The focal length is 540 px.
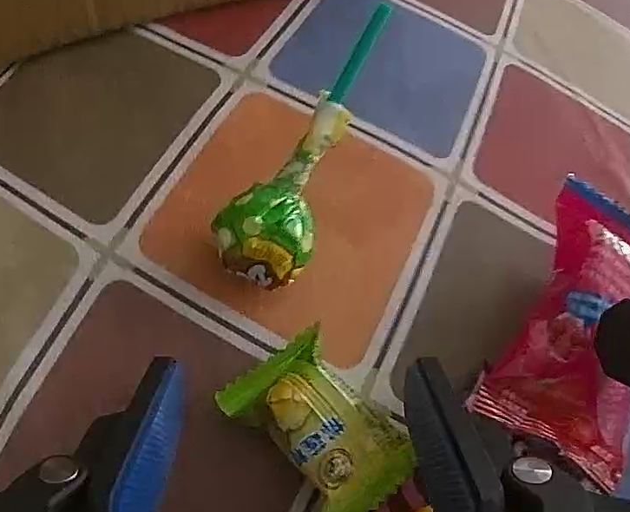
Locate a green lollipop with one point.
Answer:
(261,233)

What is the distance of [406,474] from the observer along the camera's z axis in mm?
114

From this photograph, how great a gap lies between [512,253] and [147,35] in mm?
143

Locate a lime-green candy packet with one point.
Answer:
(312, 423)

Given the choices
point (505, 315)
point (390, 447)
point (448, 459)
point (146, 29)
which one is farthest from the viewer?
point (146, 29)

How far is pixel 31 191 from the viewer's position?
5.48 inches

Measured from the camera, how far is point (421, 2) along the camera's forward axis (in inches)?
7.91

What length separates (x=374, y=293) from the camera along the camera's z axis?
14.4cm

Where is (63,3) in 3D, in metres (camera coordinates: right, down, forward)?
(-0.079, -0.079, 0.141)

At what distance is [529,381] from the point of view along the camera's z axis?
0.404 ft

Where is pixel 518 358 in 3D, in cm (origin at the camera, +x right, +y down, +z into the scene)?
(5.1, 2.6, 12.5)

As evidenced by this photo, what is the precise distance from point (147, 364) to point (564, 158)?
0.15m

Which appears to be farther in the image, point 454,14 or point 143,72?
point 454,14

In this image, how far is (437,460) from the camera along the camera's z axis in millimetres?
90

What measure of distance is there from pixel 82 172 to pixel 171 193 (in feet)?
0.09

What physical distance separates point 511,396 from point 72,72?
0.543 ft

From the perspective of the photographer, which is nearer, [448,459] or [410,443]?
[448,459]

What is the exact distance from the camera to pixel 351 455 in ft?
0.36

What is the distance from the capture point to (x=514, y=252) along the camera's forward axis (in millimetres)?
157
